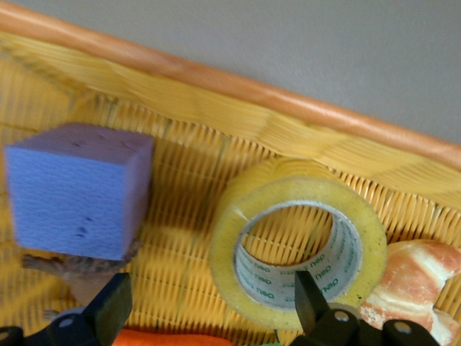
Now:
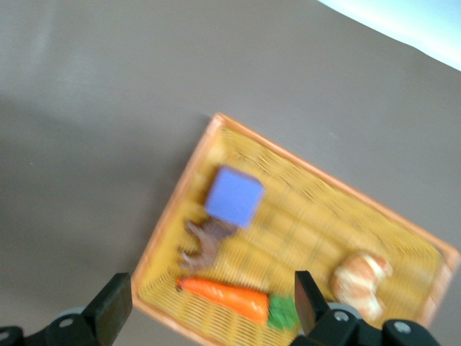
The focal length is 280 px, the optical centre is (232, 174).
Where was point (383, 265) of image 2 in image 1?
[451, 261]
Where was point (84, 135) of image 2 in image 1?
out of view
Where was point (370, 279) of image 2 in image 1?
[425, 294]
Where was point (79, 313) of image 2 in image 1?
on the gripper
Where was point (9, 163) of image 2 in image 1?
out of view
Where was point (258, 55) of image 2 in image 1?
out of view
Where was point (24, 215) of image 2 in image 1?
out of view
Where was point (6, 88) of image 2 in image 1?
out of view
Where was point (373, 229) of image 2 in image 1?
[425, 194]
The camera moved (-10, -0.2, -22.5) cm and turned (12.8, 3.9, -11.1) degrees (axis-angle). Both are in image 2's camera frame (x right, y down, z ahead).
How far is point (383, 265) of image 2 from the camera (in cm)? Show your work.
Same point in image 1: (451, 261)
Lens distortion: small
Without the rotation = (451, 261) rotated by (-12.8, -3.9, 11.1) degrees = (417, 373)
Disparity in y = 373 - 265 = 108 px
Pixels from centre = 373 - 174 = 199 px
Depth = (focal length * move down - pixels from centre * move ahead) / disparity = (280 * (-0.2) - 199 * (-22.5)) / 108 = (-56 - (-4477.5)) / 108 = 4421.5 / 108 = 40.9 cm
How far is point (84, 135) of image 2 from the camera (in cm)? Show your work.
Same point in image 1: out of view, so can't triangulate
Depth by eye ~ 40.7 cm
